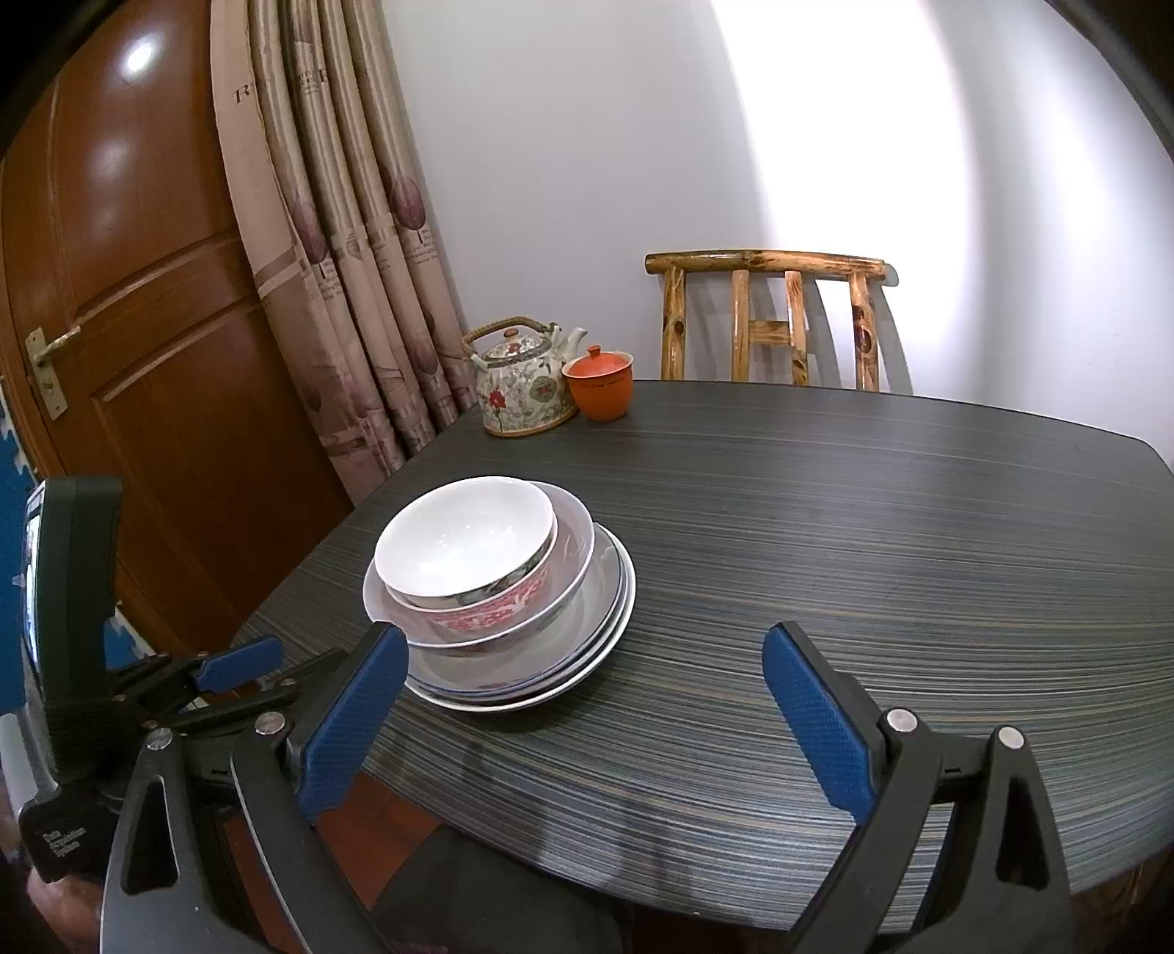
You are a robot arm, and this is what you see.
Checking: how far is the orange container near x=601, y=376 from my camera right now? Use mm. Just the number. 507
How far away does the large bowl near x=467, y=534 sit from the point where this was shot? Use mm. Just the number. 282
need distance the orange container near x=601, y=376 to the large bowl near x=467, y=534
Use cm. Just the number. 29.4
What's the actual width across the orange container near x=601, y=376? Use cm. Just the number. 7.7
